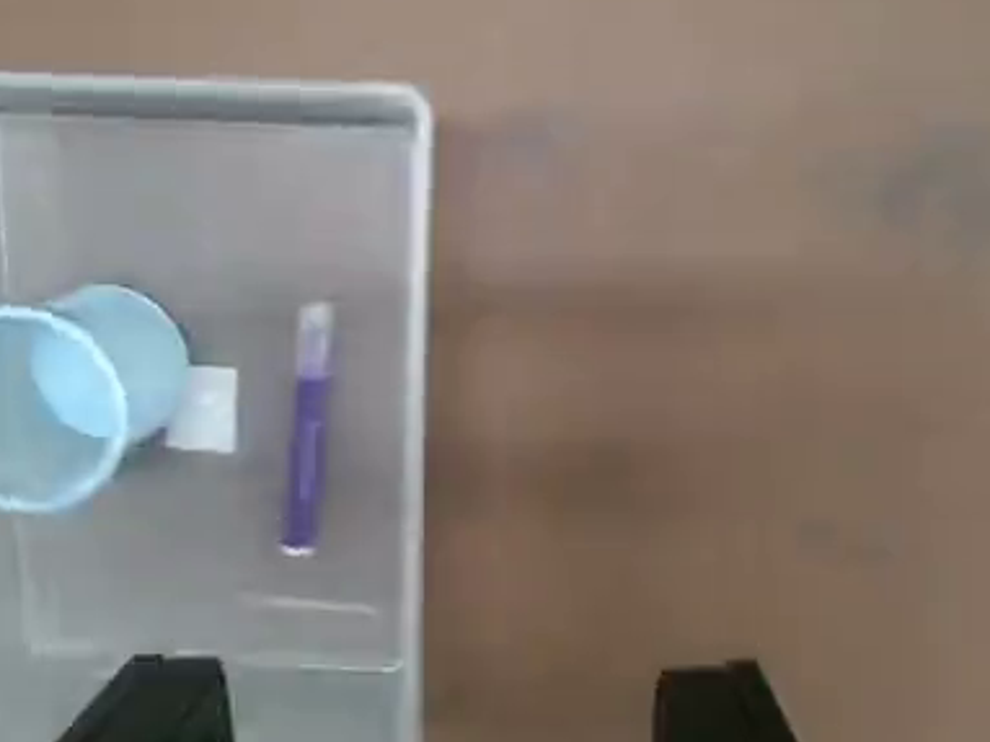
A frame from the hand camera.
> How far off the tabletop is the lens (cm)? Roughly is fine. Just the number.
51
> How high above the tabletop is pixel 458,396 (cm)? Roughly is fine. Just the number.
0
